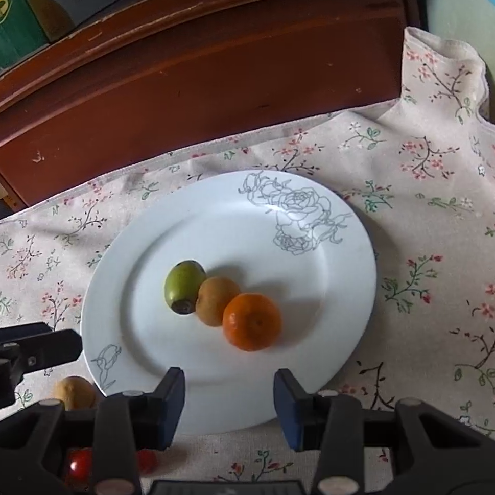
In image terms, the vertical direction the red fruit near (147, 463) must move to reach the green fruit near (184, 281) is up.
The horizontal direction the small orange near (252, 321) must move in the image to reach the red fruit near (147, 463) is left.
direction to move the white plate near (277, 233) to reach the red fruit near (147, 463), left or right: left
Moving the green fruit near (184, 281) over to the white plate near (277, 233) requires a horizontal shift in the frame to the right.
The vertical direction in the picture that takes the red fruit near (147, 463) to the white plate near (277, 233) is up.
The displacement taking the red fruit near (147, 463) to the brown fruit near (218, 290), expressed in the camera's left/right, up/down and forward/back, is 3.9 cm right, 9.6 cm up and 2.8 cm forward.
The answer for where the red fruit near (147, 463) is vertically in the image relative to the small orange near (252, 321) is down.
